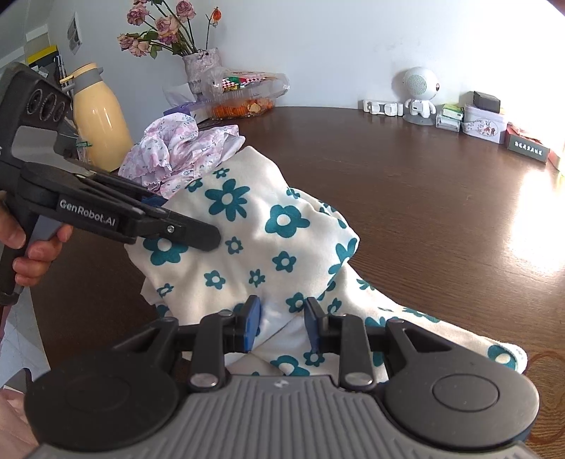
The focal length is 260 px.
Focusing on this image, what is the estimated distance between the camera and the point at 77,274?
0.279 meters

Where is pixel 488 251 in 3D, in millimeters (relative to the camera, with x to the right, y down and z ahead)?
(203, 12, 202)

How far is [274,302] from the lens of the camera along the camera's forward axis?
165mm

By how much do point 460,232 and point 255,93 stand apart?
59.6 cm

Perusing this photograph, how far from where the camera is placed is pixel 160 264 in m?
0.172

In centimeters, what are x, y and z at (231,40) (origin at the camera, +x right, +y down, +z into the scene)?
(-16.4, -64.3, 66.2)

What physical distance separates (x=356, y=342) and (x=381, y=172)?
1.033 feet

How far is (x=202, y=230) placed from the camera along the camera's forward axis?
173 millimetres

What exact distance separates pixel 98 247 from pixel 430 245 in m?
0.420

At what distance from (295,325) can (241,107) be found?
2.208 ft

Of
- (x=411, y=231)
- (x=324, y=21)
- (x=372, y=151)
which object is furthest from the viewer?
(x=324, y=21)

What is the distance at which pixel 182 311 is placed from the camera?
16.2 cm

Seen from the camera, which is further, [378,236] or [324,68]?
[324,68]

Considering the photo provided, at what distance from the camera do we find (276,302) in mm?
165

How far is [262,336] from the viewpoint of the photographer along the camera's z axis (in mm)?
144

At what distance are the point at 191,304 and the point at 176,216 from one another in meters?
0.059

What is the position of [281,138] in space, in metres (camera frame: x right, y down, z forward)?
(-0.003, -0.200, 0.498)

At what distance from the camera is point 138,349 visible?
72mm

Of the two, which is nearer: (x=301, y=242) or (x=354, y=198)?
(x=301, y=242)

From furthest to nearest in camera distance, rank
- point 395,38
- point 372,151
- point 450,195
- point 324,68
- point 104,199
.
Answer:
1. point 324,68
2. point 395,38
3. point 372,151
4. point 450,195
5. point 104,199

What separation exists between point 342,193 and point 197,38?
2.503 ft

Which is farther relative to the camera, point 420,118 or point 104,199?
point 420,118

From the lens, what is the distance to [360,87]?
58.0 cm
